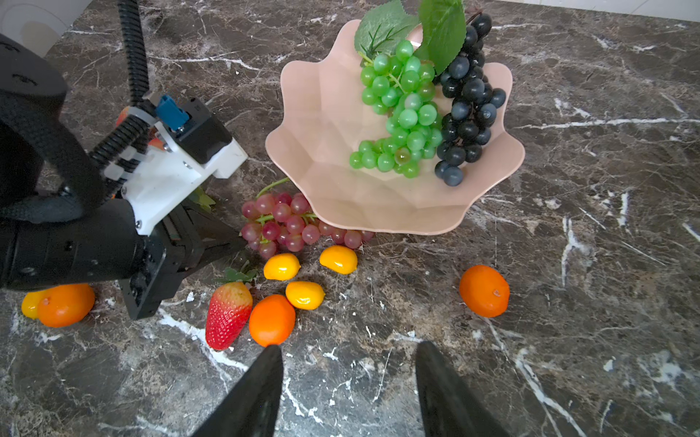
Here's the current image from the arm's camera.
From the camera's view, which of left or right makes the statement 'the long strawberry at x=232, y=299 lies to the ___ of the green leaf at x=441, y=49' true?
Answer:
left
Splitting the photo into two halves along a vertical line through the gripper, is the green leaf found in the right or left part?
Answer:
right
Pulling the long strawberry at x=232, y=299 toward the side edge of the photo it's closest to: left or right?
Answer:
left
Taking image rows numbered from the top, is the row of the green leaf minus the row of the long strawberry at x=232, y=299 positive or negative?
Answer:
negative
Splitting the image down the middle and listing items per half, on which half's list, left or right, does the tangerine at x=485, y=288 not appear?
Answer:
left
